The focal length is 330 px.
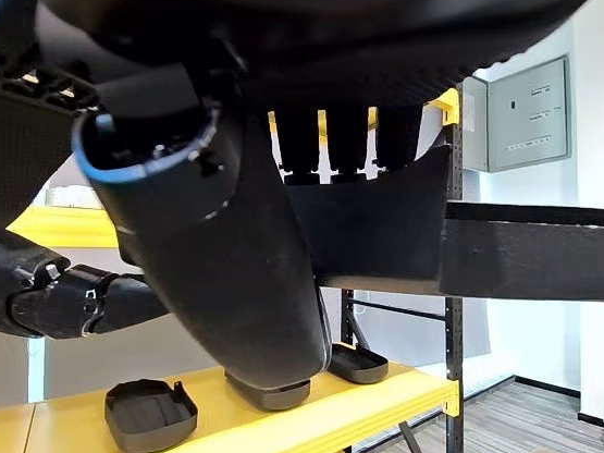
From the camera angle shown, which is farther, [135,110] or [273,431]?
[273,431]

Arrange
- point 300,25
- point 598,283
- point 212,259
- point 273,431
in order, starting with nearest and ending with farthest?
point 300,25
point 212,259
point 598,283
point 273,431

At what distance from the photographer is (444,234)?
10.6cm

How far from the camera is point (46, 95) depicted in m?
0.145

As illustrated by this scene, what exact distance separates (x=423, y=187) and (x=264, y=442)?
22.91 inches

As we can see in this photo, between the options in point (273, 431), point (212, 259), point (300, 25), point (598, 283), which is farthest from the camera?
point (273, 431)

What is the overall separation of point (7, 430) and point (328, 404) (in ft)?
1.869

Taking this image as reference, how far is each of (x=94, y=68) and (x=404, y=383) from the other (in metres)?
0.839

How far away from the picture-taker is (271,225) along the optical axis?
82 mm

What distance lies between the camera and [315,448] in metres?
0.544

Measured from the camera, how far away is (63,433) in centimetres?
57.5

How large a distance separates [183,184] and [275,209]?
2.2 centimetres

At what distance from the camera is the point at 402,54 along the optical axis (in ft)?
0.218

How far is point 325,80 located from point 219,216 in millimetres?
40

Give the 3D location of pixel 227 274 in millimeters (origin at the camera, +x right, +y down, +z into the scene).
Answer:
(-19, 12, 84)

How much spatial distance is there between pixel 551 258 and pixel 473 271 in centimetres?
2.7

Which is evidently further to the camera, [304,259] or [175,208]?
[304,259]

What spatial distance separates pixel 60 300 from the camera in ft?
0.479

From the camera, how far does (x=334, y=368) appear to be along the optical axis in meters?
0.804

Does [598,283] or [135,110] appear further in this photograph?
[598,283]

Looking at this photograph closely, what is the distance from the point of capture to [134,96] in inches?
2.70

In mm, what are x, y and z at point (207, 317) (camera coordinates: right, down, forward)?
(-26, 25, 90)

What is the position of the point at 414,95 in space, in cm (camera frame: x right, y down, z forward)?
(2.9, -3.4, 8.5)
